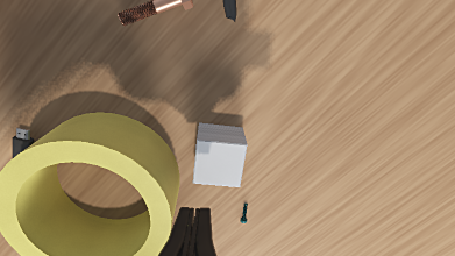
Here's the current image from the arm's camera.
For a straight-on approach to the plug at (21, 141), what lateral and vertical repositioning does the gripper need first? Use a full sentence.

Pointing the fingers straight at the plug at (21, 141) calls for a shift of 0.121 metres left and 0.009 metres up.

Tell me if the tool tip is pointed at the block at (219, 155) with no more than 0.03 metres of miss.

Yes.

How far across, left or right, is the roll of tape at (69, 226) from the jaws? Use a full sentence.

Seen from the wrist camera, the roll of tape is offset from the fingertips by 0.097 metres left.

